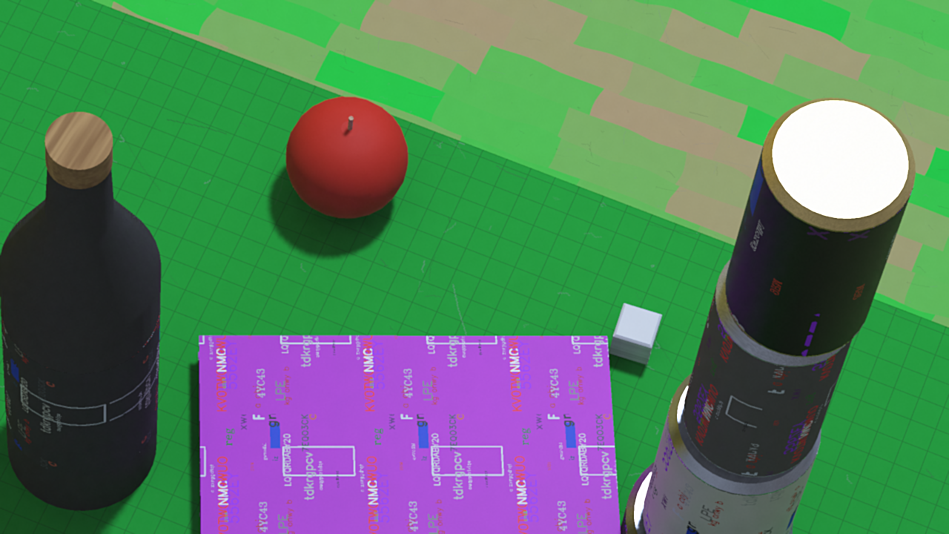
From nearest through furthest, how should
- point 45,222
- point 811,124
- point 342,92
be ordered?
1. point 811,124
2. point 45,222
3. point 342,92

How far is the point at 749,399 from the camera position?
70.51 inches

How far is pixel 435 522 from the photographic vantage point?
6.479 ft

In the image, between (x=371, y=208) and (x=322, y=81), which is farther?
(x=322, y=81)

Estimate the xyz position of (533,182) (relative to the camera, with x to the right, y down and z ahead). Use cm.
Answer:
(3.2, -4.5, 209.8)

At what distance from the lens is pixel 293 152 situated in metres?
2.045

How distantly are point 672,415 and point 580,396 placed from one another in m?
0.147

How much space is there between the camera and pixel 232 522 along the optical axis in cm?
196.5

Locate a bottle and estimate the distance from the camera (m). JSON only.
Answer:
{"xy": [81, 330], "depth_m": 1.818}

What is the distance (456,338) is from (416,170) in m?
0.115

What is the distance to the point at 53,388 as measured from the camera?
1.868 m

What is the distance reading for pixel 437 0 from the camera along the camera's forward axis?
3062 mm

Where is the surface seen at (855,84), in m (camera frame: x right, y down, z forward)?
(0.297, -0.143, 3.056)

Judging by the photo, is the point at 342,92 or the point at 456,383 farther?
the point at 342,92

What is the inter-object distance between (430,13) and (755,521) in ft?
4.010

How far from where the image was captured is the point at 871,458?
2034 mm

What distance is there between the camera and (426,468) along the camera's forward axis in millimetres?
1989

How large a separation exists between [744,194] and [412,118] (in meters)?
0.261
